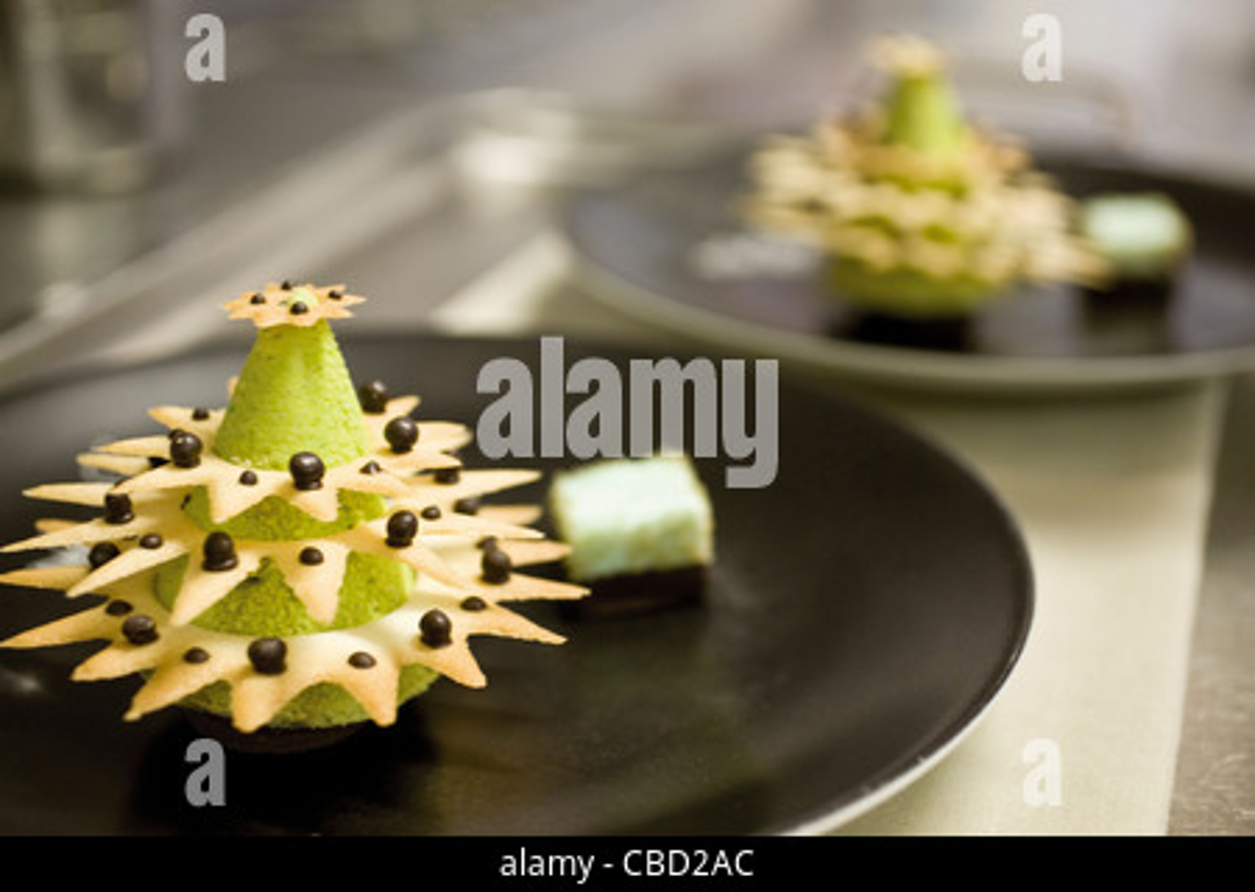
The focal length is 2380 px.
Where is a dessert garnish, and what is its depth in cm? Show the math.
Pixel: (634, 531)
Edge pixels: (550, 494), (712, 561)
Size in pixels = sqrt((712 - 550)^2 + (561 - 494)^2) = 175 px
True size: about 3.6 cm
Distance = focal length * true size / size in pixels = 2380 * 3.6 / 175 = 49.0 cm
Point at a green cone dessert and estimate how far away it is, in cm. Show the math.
Pixel: (918, 202)
Edge pixels: (762, 146), (1103, 266)
Size in pixels = sqrt((1103 - 762)^2 + (266 - 146)^2) = 361 px
True size: about 9.4 cm
Distance = focal length * true size / size in pixels = 2380 * 9.4 / 361 = 62.0 cm
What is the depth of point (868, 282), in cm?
61.7
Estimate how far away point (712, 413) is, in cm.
55.0
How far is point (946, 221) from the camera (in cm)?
60.3
